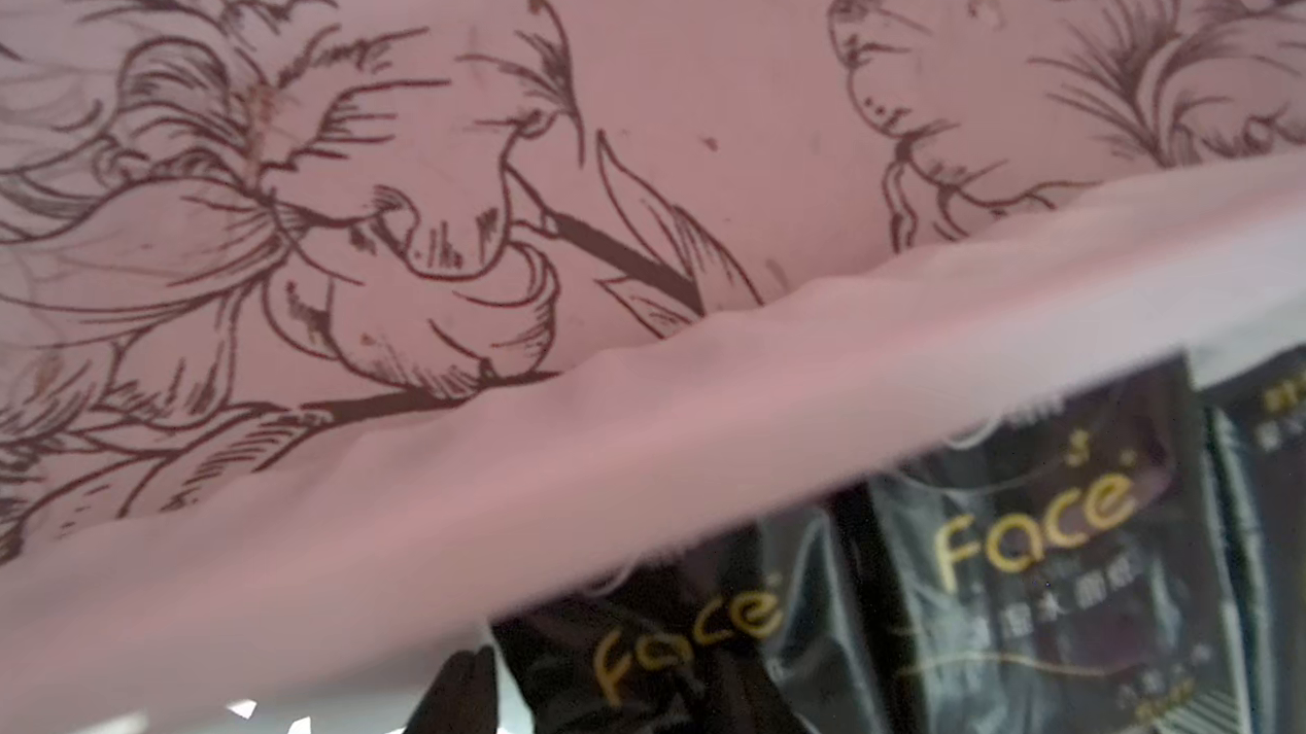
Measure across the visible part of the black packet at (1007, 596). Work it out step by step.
Actual size ≈ 4.8 cm
Opposite edges: (874, 643), (1209, 526)
Apparent size = √((1209 − 874)² + (643 − 526)²) = 355 px
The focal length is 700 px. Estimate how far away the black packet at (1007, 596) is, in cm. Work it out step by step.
Depth = focal length × actual size ÷ apparent size = 700 × 4.8 ÷ 355 = 9.5 cm
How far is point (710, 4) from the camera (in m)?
0.10
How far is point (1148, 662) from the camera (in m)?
0.09
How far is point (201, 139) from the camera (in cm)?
8.7
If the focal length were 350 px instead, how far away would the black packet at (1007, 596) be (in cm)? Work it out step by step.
Depth = focal length × actual size ÷ apparent size = 350 × 4.8 ÷ 355 = 4.7 cm
